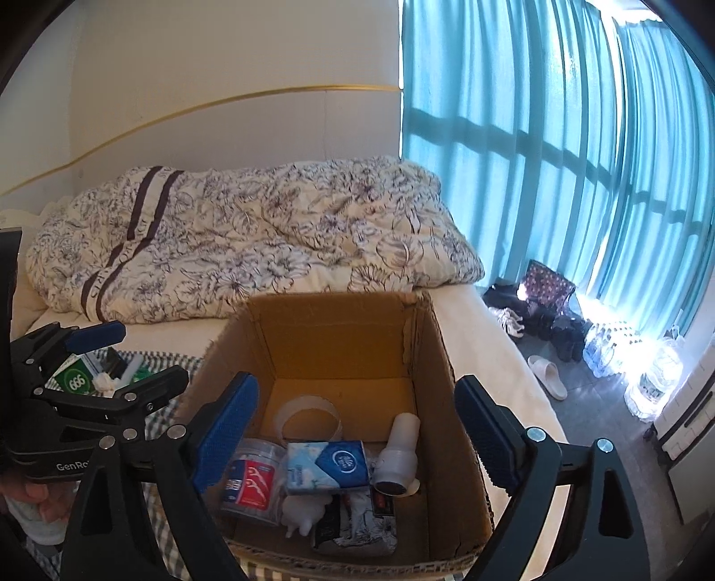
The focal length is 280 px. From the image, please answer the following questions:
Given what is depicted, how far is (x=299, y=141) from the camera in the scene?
1.05m

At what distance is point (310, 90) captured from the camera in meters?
0.93

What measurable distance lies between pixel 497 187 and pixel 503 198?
71 mm

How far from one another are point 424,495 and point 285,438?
183 millimetres

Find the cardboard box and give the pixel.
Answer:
(447, 404)

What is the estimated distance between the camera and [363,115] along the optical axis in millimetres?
1007

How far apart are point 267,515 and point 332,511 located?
0.213 ft

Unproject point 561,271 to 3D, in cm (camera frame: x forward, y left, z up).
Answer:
(156.4, -145.1, 20.1)

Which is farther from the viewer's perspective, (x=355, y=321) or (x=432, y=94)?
(x=432, y=94)

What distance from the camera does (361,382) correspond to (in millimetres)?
388

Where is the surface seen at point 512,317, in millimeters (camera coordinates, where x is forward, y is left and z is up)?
(1398, -888, -101)

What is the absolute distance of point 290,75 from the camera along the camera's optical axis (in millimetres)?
881

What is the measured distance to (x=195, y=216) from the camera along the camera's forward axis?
0.78 metres

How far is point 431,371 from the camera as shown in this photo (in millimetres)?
277

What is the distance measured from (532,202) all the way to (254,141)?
1511 mm

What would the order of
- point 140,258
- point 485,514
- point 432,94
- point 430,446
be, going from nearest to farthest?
point 485,514, point 430,446, point 140,258, point 432,94

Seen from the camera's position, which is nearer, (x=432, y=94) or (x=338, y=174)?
(x=338, y=174)

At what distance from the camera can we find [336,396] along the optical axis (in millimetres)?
369
